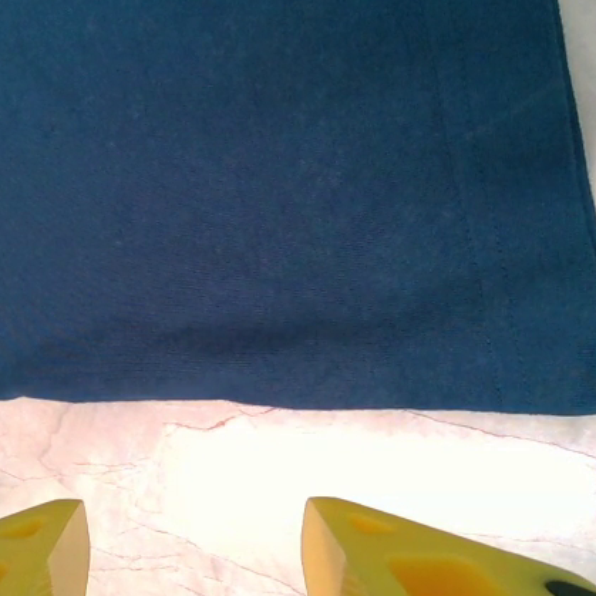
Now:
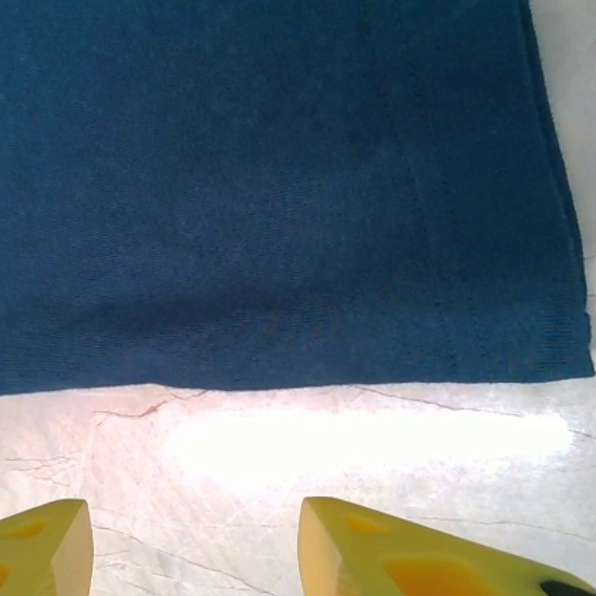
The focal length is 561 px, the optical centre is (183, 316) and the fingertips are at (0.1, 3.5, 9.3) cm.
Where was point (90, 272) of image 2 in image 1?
[177, 298]
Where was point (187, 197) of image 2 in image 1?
[271, 240]
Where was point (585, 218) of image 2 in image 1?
out of view
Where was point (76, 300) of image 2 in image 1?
[162, 322]
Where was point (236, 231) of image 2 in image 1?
[313, 271]
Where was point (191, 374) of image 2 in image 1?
[263, 393]
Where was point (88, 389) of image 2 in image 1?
[164, 401]
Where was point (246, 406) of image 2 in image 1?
[309, 424]
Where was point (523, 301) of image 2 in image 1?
[562, 345]
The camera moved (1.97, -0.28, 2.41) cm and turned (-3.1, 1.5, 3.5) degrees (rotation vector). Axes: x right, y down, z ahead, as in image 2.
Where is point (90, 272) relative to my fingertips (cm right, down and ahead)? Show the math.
In image 1: (177, 298)
Lens distortion: small
With the camera's turn undone = (177, 298) rotated by (3.1, -1.5, -3.5) degrees = (160, 268)
Parallax in x = 160 - 90 = 70 px
Pixels from centre = 160 - 183 = -23 px
Depth = (focal length * move right - pixels from centre * move ahead) / parallax = (561 * 1.97 - (-23) * 2.41) / 70 = (1105.17 - (-55.43)) / 70 = 1160.6 / 70 = 16.6 cm
Right of the camera = (x - centre x) * depth / focal length = (90 - 183) * 16.6 / 561 = -2.8 cm
Down from the camera = (y - centre y) * depth / focal length = (272 - 316) * 16.6 / 561 = -1.3 cm
From the fingertips = (right, down, depth) - fingertips = (-2.8, -1.3, 16.6) - (0.1, 3.5, 9.3) = (-2.9, -4.8, 7.3) cm
Is that point where the fingertips would close? no
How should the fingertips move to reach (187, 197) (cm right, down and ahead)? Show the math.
In image 1: (271, 240)
Lens distortion: small
With the camera's turn undone = (271, 240) rotated by (3.1, -1.5, -3.5) degrees = (251, 204)
Parallax in x = 251 - 187 = 64 px
Pixels from centre = 251 - 183 = 68 px
Depth = (focal length * move right - pixels from centre * move ahead) / parallax = (561 * 1.97 - 68 * 2.41) / 64 = (1105.17 - 163.88) / 64 = 941.29 / 64 = 14.7 cm
Right of the camera = (x - centre x) * depth / focal length = (187 - 183) * 14.7 / 561 = 0.1 cm
Down from the camera = (y - centre y) * depth / focal length = (197 - 316) * 14.7 / 561 = -3.1 cm
From the fingertips = (right, down, depth) - fingertips = (0.1, -3.1, 14.7) - (0.1, 3.5, 9.3) = (0.0, -6.6, 5.4) cm
Is that point where the fingertips would close? no
